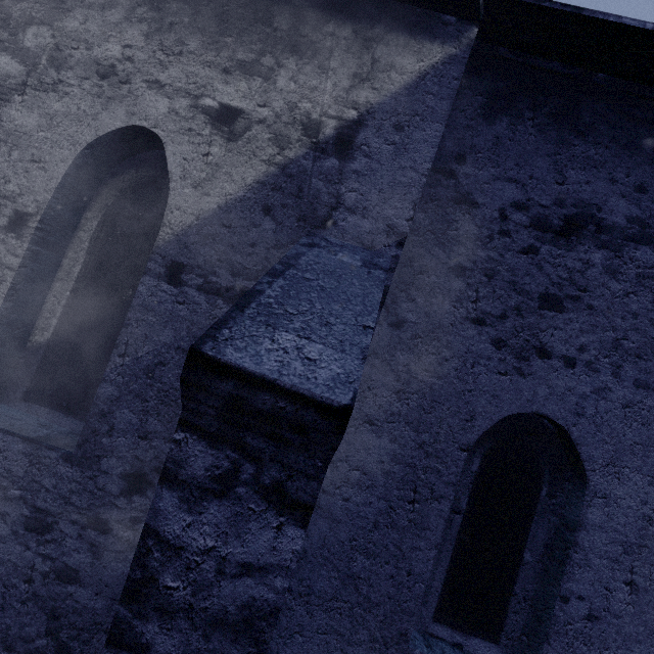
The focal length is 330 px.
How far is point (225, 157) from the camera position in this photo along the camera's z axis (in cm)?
272

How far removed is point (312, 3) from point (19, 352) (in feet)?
13.2

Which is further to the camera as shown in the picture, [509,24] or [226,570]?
[509,24]

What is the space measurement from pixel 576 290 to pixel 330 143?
245 centimetres

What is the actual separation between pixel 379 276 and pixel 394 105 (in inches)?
62.1

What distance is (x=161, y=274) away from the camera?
2.65 meters

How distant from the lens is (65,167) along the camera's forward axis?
110 inches

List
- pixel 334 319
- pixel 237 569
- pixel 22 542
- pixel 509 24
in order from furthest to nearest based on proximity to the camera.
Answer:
1. pixel 509 24
2. pixel 22 542
3. pixel 334 319
4. pixel 237 569

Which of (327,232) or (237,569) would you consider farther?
(327,232)

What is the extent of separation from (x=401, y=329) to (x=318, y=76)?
2.26 metres

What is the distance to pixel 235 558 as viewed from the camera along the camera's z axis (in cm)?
129

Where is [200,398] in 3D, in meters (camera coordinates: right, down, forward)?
(-0.50, 0.28, 1.30)

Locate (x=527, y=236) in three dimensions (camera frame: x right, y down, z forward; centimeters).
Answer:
(178, -80, 290)

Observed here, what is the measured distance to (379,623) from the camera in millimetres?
2654

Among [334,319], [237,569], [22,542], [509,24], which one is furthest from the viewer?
[509,24]

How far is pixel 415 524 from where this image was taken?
2.71m

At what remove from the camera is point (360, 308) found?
1.82 m

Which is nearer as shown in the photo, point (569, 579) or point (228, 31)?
point (569, 579)

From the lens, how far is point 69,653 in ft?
7.80

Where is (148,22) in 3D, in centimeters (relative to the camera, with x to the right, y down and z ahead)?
(-158, -269, 289)

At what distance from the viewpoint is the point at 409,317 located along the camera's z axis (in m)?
2.88

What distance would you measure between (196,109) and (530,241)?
10.2 feet

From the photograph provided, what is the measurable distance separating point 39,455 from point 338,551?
250 cm
